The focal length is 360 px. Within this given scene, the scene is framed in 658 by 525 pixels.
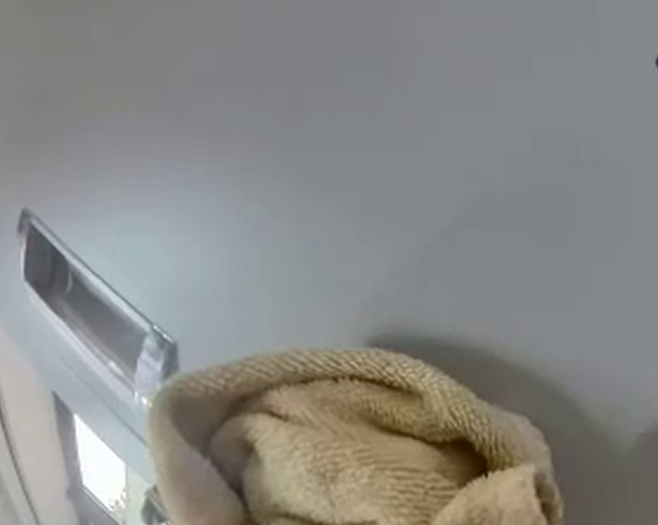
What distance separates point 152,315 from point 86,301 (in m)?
0.040

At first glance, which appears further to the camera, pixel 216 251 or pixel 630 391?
pixel 216 251

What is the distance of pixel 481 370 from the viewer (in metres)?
0.069

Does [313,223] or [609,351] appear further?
[313,223]

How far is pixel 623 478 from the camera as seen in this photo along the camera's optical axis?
0.054 metres

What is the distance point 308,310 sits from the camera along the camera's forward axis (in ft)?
0.286

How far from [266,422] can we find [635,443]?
91 millimetres

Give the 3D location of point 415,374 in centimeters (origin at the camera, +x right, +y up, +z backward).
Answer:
(2.1, -2.7, -8.4)

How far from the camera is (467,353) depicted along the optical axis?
0.070 meters

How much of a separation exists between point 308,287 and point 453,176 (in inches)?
1.59

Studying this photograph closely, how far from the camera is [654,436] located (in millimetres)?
51

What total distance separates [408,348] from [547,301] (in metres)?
0.032

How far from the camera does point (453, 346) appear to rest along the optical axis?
72mm

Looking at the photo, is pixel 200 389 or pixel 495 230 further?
pixel 200 389

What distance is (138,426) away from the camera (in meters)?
0.133

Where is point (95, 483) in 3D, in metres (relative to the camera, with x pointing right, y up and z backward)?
(-1.637, -1.299, -1.953)

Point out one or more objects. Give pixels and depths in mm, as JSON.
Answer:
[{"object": "cloth", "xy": [372, 488], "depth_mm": 68}, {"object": "locker door", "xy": [443, 95], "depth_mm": 68}, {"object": "card holder", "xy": [95, 303], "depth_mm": 129}]

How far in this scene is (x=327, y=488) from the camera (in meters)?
0.071
